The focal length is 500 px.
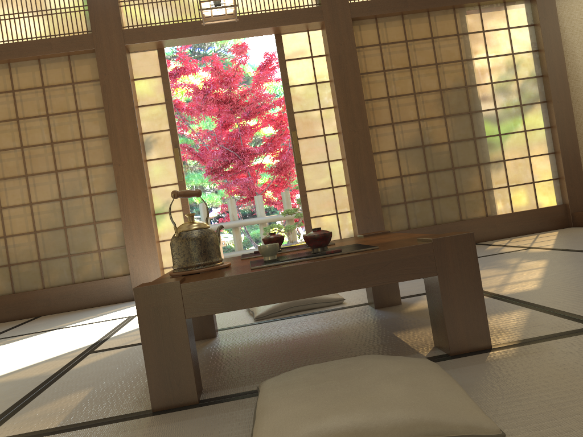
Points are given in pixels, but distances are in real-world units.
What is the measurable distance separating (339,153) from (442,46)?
1.41m

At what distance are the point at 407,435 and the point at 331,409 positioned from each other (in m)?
0.16

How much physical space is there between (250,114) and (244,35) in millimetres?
3018

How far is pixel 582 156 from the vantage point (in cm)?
487

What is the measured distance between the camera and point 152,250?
4.41 metres

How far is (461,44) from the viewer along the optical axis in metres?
4.80

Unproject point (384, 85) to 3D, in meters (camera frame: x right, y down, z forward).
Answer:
(0.87, -1.24, 4.72)

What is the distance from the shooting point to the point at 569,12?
16.0 feet

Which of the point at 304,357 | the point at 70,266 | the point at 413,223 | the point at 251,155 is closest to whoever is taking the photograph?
the point at 304,357

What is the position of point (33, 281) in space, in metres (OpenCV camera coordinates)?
(-2.25, 0.55, 4.40)

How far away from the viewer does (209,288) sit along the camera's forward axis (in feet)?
4.68

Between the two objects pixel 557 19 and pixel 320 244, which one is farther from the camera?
pixel 557 19

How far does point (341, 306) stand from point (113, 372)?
1.13m

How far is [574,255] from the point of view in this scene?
3.03 meters

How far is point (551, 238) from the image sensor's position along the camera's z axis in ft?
13.3

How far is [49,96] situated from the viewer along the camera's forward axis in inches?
175

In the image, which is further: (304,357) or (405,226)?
(405,226)

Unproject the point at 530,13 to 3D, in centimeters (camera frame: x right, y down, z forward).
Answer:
(230, -197, 487)

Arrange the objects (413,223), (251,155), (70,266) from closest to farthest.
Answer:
(70,266), (413,223), (251,155)

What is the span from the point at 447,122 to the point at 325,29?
144 cm

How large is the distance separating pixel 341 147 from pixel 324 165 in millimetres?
234

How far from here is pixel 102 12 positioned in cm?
441

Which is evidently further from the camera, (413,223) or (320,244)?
(413,223)
